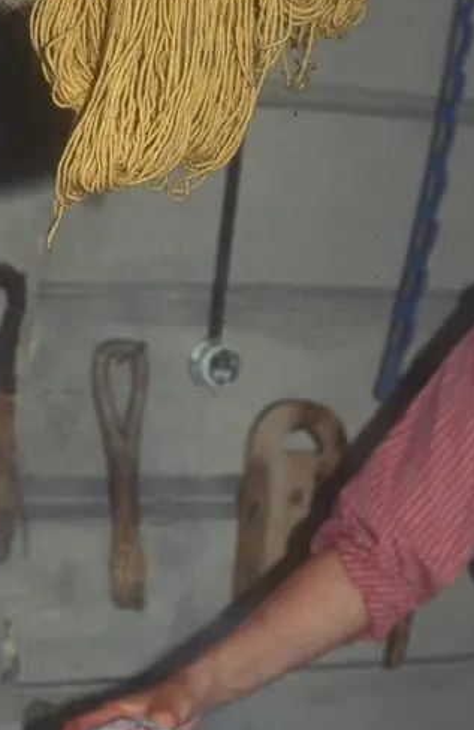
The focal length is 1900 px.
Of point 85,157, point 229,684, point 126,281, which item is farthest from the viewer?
point 126,281

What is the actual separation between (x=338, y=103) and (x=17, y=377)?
58 centimetres

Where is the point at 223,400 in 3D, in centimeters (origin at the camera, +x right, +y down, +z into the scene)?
(-2, 5, 256)

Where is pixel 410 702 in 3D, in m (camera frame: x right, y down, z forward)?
(0.25, 0.49, 2.74)

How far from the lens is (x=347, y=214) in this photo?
2.61 metres

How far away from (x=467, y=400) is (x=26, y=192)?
2.09 ft

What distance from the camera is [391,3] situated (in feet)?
8.46

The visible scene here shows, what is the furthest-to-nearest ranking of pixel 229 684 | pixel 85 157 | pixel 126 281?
pixel 126 281 → pixel 229 684 → pixel 85 157

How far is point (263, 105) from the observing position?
2524 mm

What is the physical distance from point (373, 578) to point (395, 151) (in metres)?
0.75

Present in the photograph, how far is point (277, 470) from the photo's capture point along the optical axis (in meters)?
2.58

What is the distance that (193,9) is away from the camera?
1.40 m

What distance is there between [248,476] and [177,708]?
0.70 metres

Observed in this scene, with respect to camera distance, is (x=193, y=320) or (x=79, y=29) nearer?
(x=79, y=29)

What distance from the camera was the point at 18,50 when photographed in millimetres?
2361

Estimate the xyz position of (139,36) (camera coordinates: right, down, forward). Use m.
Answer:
(-0.07, -0.24, 1.40)

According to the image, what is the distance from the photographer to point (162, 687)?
6.32 feet

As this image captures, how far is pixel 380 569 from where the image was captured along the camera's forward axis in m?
2.10

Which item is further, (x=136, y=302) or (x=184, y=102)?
(x=136, y=302)

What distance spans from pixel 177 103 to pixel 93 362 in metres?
1.08

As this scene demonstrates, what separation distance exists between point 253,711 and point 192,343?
525 mm

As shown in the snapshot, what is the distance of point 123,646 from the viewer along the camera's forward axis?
252cm

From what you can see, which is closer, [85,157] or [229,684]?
[85,157]
